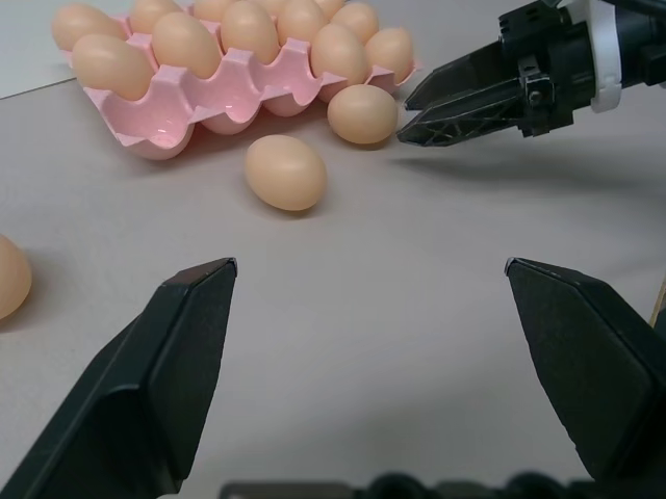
Seen from the camera, the pink moulded egg carton @ (224, 98) lies at a depth of 10.2 inches.
Along the camera's viewing axis, the surface at (593, 42) is 7.6 inches out.
A string stretched from the pink moulded egg carton @ (224, 98) to the surface at (543, 87) would measure 7.3 inches.
From the lens, the surface at (554, 345) is about 3.3 inches away.
In camera coordinates, the surface at (575, 434) has a depth of 3.0 inches.
For the surface at (233, 25) versus the surface at (269, 218), the deeper object is the surface at (233, 25).
The camera sees the surface at (543, 87) at a depth of 7.9 inches.
